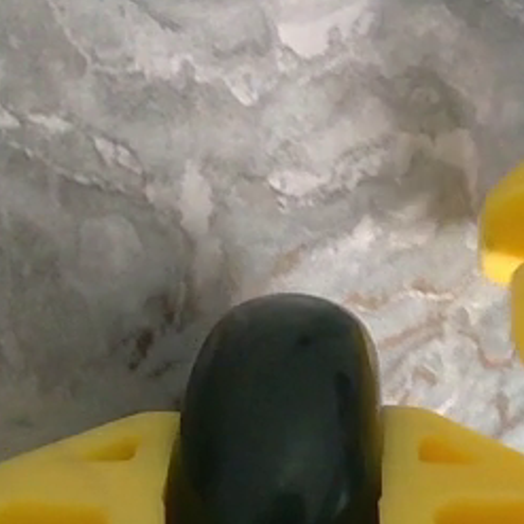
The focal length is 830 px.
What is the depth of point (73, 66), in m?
0.10
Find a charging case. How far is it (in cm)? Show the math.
Pixel: (272, 484)
Endpoints: (168, 475), (380, 475)
Apparent size = 380 − 168 = 212 px
Real size ≈ 1.9 cm
Depth = focal length × real size / apparent size = 830 × 1.9 / 212 = 7.4 cm
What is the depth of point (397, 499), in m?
0.07
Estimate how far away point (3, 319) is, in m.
0.10
